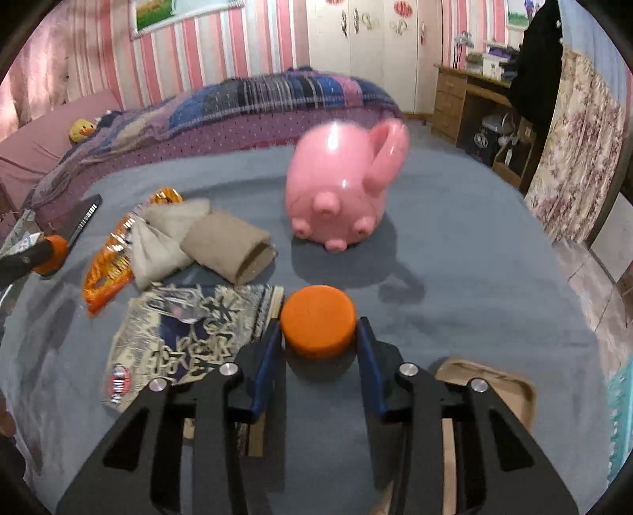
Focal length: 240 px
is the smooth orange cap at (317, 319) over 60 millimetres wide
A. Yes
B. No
B. No

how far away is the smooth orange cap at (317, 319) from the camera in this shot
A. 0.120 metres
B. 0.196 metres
A. 0.120 metres

